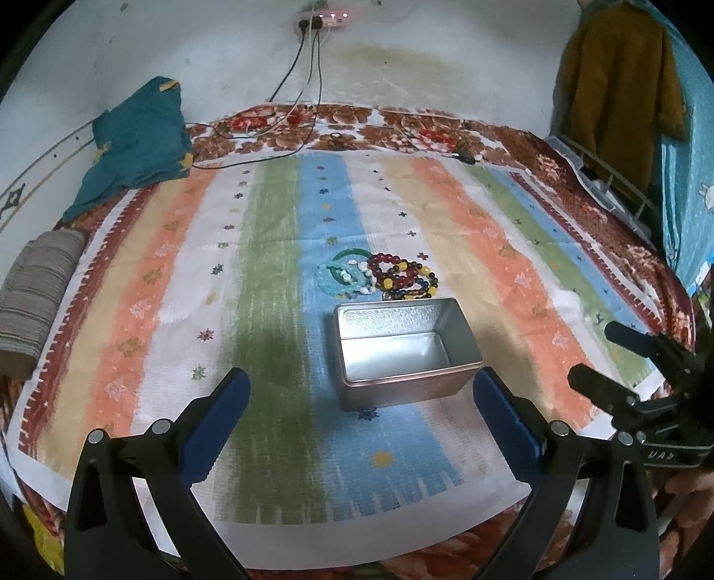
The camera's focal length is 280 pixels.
- How far back from the lens is the surface at (201,220) (cm)? Roughly is fine. Format: JSON
- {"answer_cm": 46}
- the camera and the surface at (495,266) less than 70 cm apart? Format: JSON
- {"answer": true}
- what's the real distance the surface at (300,464) to the surface at (479,216)
Measure in cm. Roughly is fine. Format: JSON
- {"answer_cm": 57}
